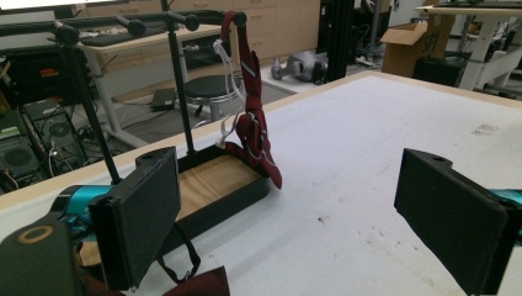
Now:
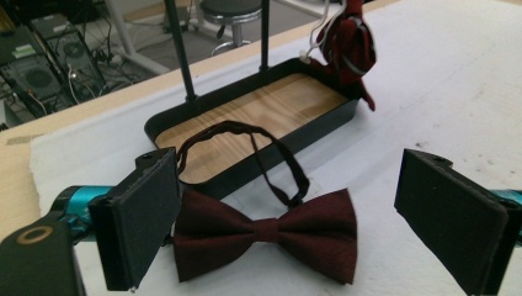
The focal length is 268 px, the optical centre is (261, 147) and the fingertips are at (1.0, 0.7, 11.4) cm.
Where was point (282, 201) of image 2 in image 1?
[173, 280]
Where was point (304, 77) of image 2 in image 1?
[231, 158]
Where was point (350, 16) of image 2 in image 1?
[248, 111]
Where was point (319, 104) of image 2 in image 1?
[236, 183]
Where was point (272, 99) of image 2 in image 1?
[196, 180]
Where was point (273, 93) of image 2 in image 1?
[199, 174]
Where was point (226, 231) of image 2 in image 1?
out of view
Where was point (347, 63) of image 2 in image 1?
[248, 149]
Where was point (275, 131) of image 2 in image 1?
[188, 210]
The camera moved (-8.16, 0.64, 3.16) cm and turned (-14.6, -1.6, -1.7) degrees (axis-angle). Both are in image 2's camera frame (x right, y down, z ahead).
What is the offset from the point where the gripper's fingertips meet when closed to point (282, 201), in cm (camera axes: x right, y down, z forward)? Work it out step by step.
Match in image 1: (173, 280)
Lens distortion: small
With the camera's turn undone = (173, 280) rotated by (14.6, 1.6, 1.7) degrees = (186, 200)
Disparity in x = 186 - 282 = -96 px
Pixels from centre = 186 - 261 = -75 px
Depth = (focal length · move right - pixels from centre · move ahead) / disparity = (268 · (-8.16) - (-75) · 3.16) / (-96) = (-2186.88 - (-237)) / (-96) = -1949.88 / (-96) = 20.3 cm
Right of the camera = (x - centre x) · depth / focal length = (282 - 261) · 20.3 / 268 = 1.6 cm
Down from the camera = (y - centre y) · depth / focal length = (201 - 147) · 20.3 / 268 = 4.1 cm
From the fingertips = (right, down, depth) - fingertips = (1.6, 4.1, 20.3) - (1.0, 0.7, 11.4) = (0.6, 3.4, 8.9) cm
If I closed now, would that point be between the fingertips? no
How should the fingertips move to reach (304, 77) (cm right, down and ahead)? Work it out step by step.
Match in image 1: (231, 158)
Lens distortion: small
With the camera's turn undone = (231, 158) rotated by (14.6, 1.6, 1.7) degrees = (239, 88)
Disparity in x = 239 - 304 = -65 px
Pixels from centre = 239 - 261 = -22 px
Depth = (focal length · move right - pixels from centre · move ahead) / disparity = (268 · (-8.16) - (-22) · 3.16) / (-65) = (-2186.88 - (-69.52)) / (-65) = -2117.36 / (-65) = 32.6 cm
Right of the camera = (x - centre x) · depth / focal length = (304 - 261) · 32.6 / 268 = 5.2 cm
Down from the camera = (y - centre y) · depth / focal length = (77 - 147) · 32.6 / 268 = -8.5 cm
From the fingertips = (right, down, depth) - fingertips = (5.2, -8.5, 32.6) - (1.0, 0.7, 11.4) = (4.2, -9.2, 21.2) cm
If I closed now, would that point be between the fingertips? no
